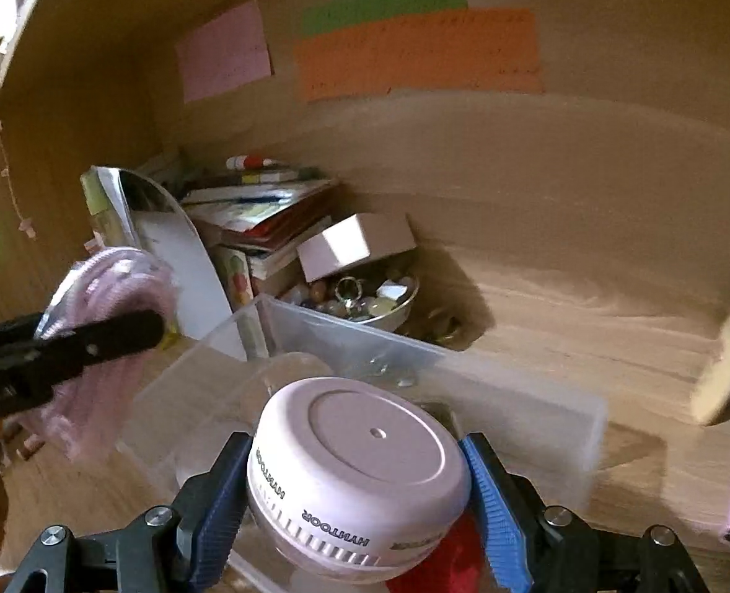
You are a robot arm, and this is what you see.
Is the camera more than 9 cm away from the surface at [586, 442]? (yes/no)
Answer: Yes.
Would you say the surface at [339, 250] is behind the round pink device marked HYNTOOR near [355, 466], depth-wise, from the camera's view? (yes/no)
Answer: Yes.
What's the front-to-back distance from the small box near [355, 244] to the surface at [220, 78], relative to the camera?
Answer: By about 6.4 cm.
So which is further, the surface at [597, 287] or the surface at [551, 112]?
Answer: the surface at [597, 287]
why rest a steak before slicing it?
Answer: So it keeps more of its juices
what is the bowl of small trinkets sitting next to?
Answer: It's next to the stack of books and papers, behind the clear bin.
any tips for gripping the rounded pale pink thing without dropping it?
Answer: Hold it evenly on opposite sides with a firm but moderate squeeze, since its curved shell could slip.
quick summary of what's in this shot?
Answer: A gripper with blue pads holds a round pale pink item over a clear plastic bin on a wooden surface, with stacked books and papers, a bowl of small items and paper notes behind it.
